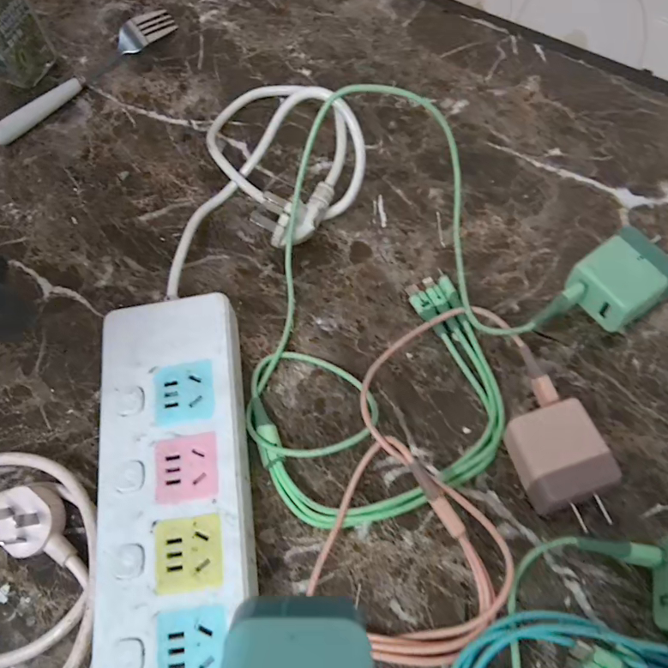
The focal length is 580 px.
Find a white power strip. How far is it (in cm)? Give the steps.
Pixel: (174, 570)
Edges: (94, 573), (255, 578)
Size in the image = √((255 − 94)² + (578 − 573)²) = 161 px
Real size ≈ 8.2 cm
Distance = focal length × real size / size in the image = 580 × 8.2 / 161 = 29.5 cm
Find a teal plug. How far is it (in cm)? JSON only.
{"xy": [626, 273], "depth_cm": 32.6}
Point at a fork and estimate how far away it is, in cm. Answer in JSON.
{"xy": [146, 27], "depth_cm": 48.5}
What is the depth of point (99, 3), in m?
0.529
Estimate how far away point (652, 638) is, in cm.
27.6
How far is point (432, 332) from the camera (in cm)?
35.5
